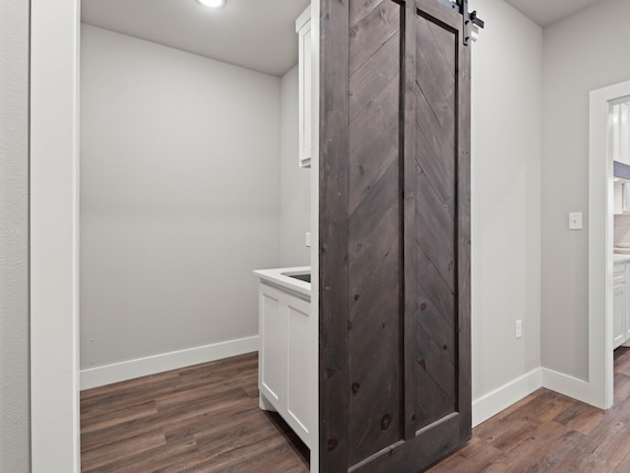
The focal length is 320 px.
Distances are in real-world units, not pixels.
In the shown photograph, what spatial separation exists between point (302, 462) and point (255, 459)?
0.25 m

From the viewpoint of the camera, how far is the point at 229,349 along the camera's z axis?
309 cm

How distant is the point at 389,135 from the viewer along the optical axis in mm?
1496

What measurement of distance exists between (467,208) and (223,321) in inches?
92.9

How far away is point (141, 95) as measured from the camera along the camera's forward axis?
2.68 metres

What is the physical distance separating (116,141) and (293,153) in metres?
1.49

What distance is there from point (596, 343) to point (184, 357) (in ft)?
10.4

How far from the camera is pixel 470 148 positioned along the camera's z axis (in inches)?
72.7

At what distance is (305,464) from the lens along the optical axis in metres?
1.65

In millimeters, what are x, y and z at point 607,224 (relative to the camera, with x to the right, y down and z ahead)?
(1945, -81, 2115)

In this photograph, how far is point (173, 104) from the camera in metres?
2.81

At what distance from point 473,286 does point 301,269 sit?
43.5 inches

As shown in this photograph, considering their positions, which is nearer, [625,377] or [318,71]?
[318,71]

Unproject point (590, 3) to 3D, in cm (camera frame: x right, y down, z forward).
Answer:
(189, -160, 218)

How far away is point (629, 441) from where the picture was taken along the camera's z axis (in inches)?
70.1

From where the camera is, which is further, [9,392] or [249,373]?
[249,373]

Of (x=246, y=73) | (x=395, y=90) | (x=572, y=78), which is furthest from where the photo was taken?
(x=246, y=73)

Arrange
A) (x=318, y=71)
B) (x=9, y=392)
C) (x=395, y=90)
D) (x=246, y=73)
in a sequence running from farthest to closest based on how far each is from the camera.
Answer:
(x=246, y=73) → (x=395, y=90) → (x=318, y=71) → (x=9, y=392)

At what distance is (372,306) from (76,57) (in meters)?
1.32

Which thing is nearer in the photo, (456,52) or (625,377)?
(456,52)

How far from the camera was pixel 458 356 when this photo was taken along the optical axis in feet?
5.87

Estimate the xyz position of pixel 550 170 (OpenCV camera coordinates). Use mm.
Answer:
(1785, -502, 2410)

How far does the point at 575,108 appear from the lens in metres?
2.29
